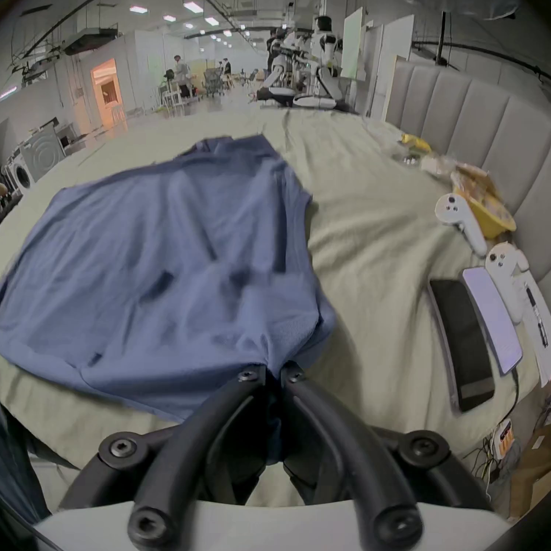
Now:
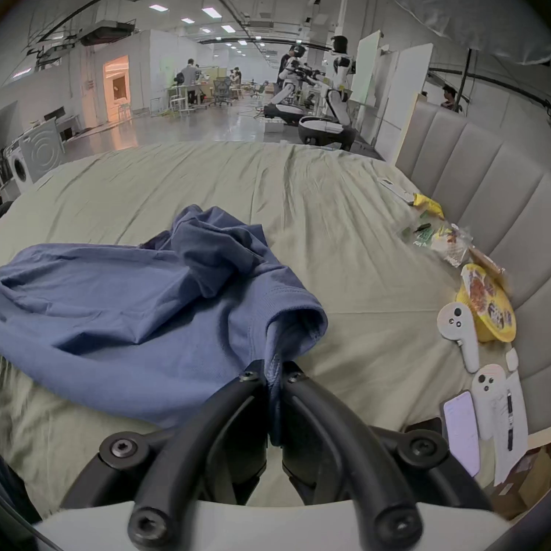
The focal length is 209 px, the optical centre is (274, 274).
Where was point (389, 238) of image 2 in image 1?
[380, 157]
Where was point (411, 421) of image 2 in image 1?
[431, 280]
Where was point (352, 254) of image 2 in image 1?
[348, 164]
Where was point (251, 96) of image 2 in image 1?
[242, 85]
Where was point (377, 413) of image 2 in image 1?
[395, 265]
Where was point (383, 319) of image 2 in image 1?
[382, 201]
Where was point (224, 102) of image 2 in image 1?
[217, 92]
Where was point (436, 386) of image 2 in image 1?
[448, 256]
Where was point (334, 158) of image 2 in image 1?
[326, 115]
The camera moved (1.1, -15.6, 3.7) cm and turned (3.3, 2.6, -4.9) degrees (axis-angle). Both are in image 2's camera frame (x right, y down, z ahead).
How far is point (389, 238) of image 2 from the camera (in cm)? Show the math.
Match in image 1: (380, 157)
Lens distortion: too large to triangulate
Depth by eye ≈ 40.6 cm
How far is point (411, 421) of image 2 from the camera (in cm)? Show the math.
Match in image 1: (431, 280)
Lens distortion: too large to triangulate
Depth by eye ≈ 18.8 cm
